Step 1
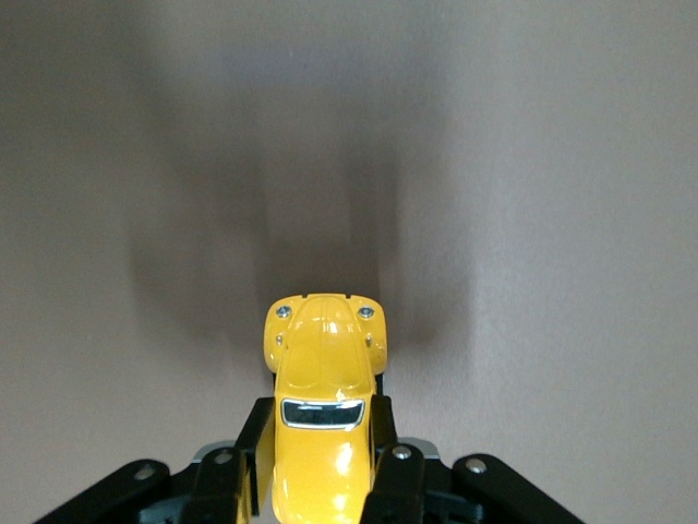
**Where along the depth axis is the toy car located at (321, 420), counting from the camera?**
approx. 13.3 centimetres

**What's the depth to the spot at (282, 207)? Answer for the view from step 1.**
approx. 17.2 centimetres

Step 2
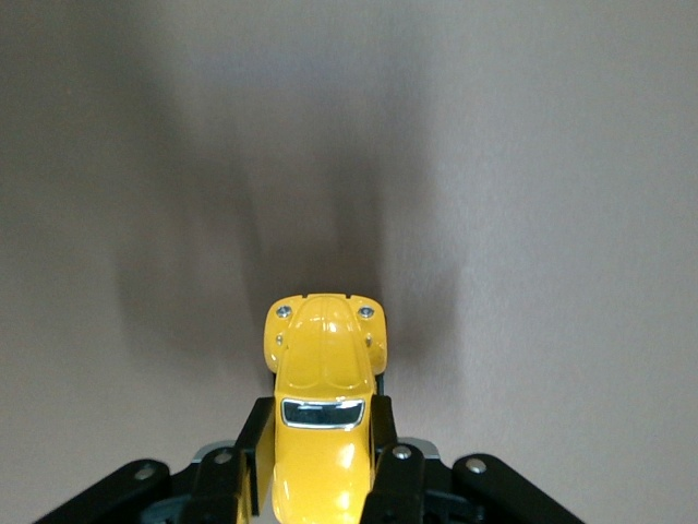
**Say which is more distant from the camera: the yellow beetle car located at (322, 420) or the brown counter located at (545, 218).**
the brown counter

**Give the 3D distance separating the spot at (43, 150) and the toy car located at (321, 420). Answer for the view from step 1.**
approx. 15.9 centimetres

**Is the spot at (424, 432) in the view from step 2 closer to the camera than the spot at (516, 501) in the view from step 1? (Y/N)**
N

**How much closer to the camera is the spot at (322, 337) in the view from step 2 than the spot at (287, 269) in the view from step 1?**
3.4 centimetres

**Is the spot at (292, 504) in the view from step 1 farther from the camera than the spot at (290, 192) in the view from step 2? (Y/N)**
N

